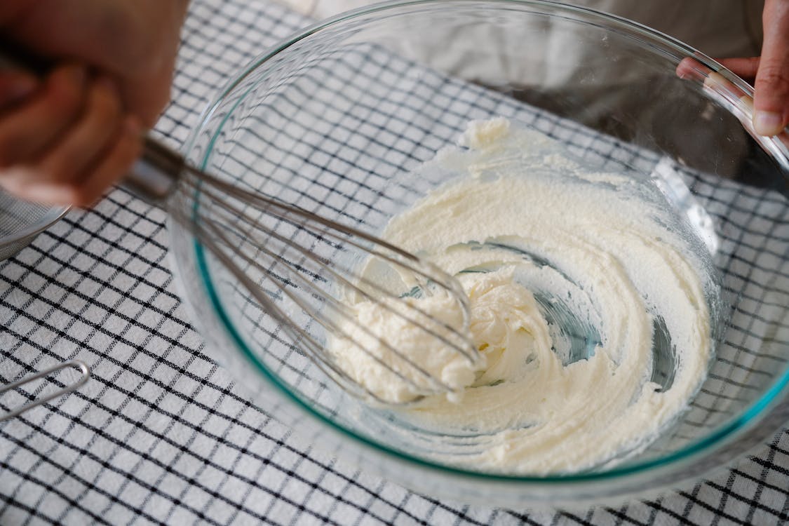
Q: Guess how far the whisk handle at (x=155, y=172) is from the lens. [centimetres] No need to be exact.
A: About 42 cm.
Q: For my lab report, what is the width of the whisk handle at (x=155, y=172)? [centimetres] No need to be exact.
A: About 2 cm.
